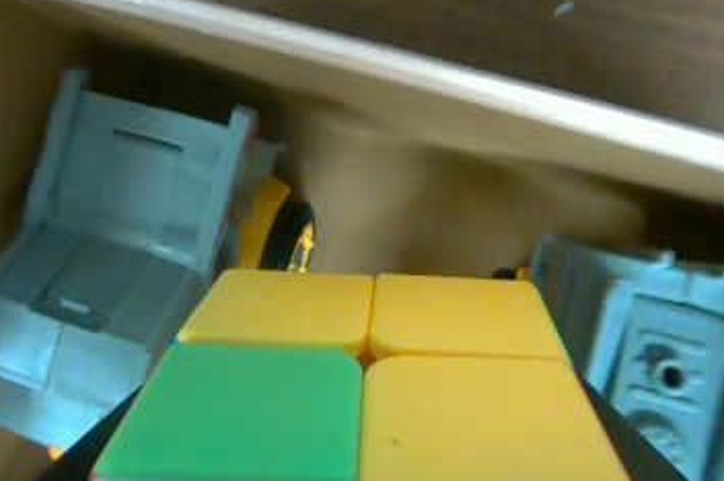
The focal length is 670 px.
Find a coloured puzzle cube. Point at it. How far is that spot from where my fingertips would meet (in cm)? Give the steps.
Where the fingertips would meet: pixel (336, 419), depth ≈ 9.5 cm
Coloured puzzle cube: pixel (268, 453), depth ≈ 6.3 cm
Forward = object depth - fingertip depth = 6.3 - 9.5 = -3.2 cm
Right of the fingertips ≈ -0.6 cm
Down from the fingertips ≈ -0.9 cm
Straight-line distance = sqrt(forward^2 + right^2 + down^2) = sqrt((-3.2)^2 + (-0.6)^2 + (-0.9)^2) = 3.4 cm
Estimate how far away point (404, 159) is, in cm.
20.4
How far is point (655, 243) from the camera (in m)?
0.193
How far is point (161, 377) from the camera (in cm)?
7.5
